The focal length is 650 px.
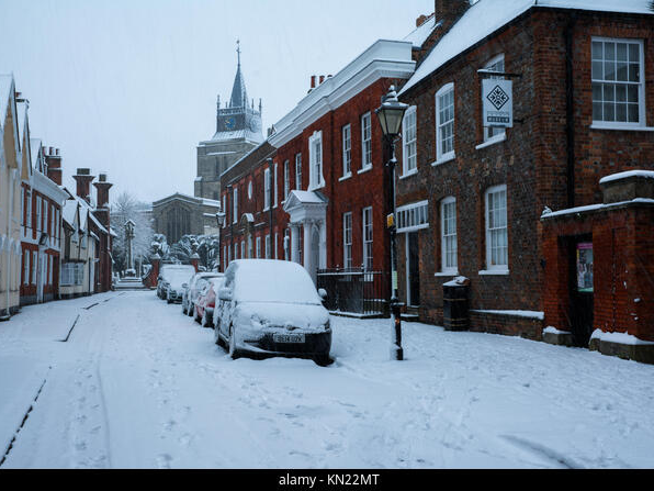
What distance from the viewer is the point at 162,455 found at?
517 centimetres

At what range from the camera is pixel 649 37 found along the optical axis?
46.2 ft

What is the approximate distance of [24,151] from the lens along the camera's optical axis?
2609 cm

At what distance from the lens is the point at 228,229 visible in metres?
46.8

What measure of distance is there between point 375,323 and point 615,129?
25.9 feet

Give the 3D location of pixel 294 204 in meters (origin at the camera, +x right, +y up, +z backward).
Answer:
(-1.36, 1.71, -27.32)

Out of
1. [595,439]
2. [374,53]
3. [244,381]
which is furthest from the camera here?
[374,53]

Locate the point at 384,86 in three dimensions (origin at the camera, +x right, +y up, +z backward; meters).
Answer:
(1.90, 5.25, -21.42)

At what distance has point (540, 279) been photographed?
13.1 metres

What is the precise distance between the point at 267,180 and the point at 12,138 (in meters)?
15.3

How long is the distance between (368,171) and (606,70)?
31.6 feet

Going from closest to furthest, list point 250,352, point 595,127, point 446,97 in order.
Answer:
point 250,352 < point 595,127 < point 446,97

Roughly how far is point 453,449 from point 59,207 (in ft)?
126

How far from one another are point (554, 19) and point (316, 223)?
48.7 ft

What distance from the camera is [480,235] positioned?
51.0 feet

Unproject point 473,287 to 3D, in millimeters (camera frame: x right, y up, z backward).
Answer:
(3545, -1009, -15707)

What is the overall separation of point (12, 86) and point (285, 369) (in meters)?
17.6

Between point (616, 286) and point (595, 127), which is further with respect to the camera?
point (595, 127)

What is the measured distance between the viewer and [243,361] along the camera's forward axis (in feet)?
34.5

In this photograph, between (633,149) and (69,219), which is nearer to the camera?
(633,149)

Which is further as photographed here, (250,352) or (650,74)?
(650,74)

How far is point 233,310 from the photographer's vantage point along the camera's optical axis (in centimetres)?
1109

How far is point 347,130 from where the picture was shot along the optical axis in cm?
2483
